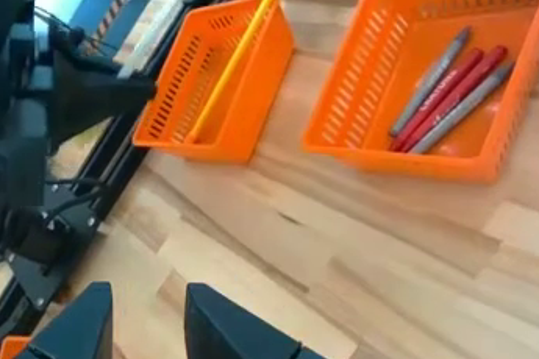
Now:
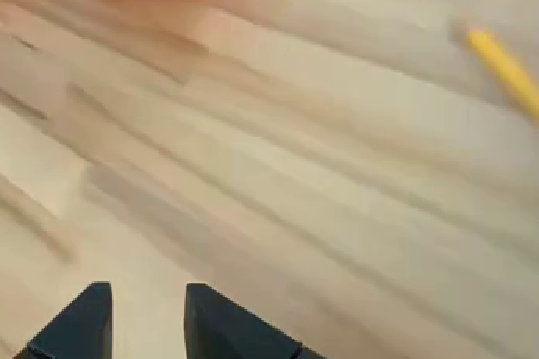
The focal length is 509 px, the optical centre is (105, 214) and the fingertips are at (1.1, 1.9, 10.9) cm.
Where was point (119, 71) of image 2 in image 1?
[394, 255]
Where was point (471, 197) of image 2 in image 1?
out of view
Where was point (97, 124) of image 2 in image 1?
[368, 305]
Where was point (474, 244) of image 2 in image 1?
out of view
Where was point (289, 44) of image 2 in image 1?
out of view
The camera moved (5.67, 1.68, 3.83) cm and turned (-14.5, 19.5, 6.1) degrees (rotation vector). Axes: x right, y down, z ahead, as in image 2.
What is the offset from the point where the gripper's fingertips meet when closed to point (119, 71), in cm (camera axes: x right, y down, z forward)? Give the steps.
Match in image 1: (394, 255)
Lens distortion: small
With the camera's turn undone = (394, 255) rotated by (14.5, -19.5, -6.1) degrees = (194, 108)
Shift in x = 194 - 119 = 75 px
Pixels from centre = 194 - 105 = 89 px
Depth = (focal length × move right - pixels from centre × move ahead) / shift = (509 × 5.67 - 89 × 3.83) / 75 = (2886.03 - 340.87) / 75 = 2545.16 / 75 = 33.9 cm
Right of the camera = (x - centre x) × depth / focal length = (119 - 105) × 33.9 / 509 = 0.9 cm
Down from the camera = (y - centre y) × depth / focal length = (71 - 214) × 33.9 / 509 = -9.5 cm
From the fingertips = (right, down, depth) - fingertips = (0.9, -9.5, 33.9) - (1.1, 1.9, 10.9) = (-0.2, -11.4, 23.0) cm
Would closing now pinch that exact spot? no
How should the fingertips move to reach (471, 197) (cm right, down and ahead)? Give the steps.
Match in image 1: out of view, so can't triangulate
Depth ≈ 22.8 cm
Right of the camera ≈ 16.6 cm
Down from the camera ≈ -0.8 cm
From the fingertips = (right, down, depth) - fingertips = (16.6, -0.8, 22.8) - (1.1, 1.9, 10.9) = (15.5, -2.7, 11.9) cm
Would closing now pinch that exact spot? no
